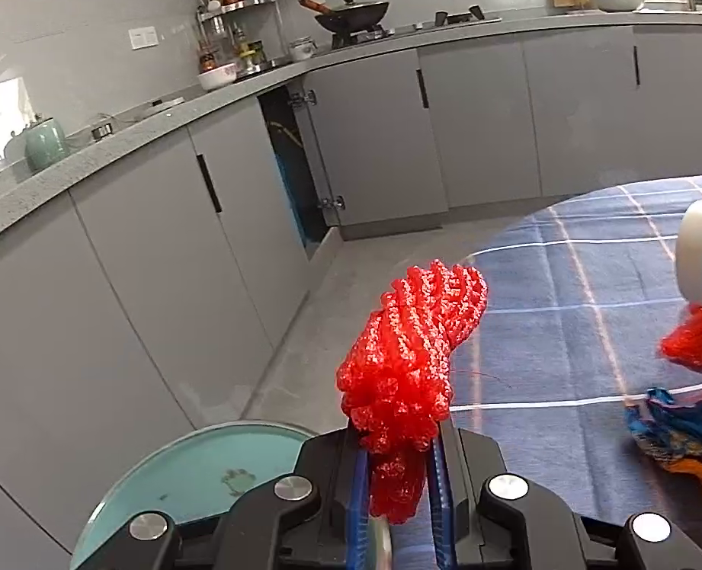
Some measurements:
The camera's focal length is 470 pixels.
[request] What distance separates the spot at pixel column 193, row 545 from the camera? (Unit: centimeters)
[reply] 7.1 cm
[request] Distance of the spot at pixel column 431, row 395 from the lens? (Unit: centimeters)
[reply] 9.2 cm
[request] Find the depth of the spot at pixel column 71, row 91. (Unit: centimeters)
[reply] 125.2 cm
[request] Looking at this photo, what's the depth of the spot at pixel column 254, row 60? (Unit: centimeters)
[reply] 206.2 cm
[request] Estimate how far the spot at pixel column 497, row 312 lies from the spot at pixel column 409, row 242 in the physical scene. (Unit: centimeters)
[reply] 155.4 cm
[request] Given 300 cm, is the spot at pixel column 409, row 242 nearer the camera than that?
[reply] Yes
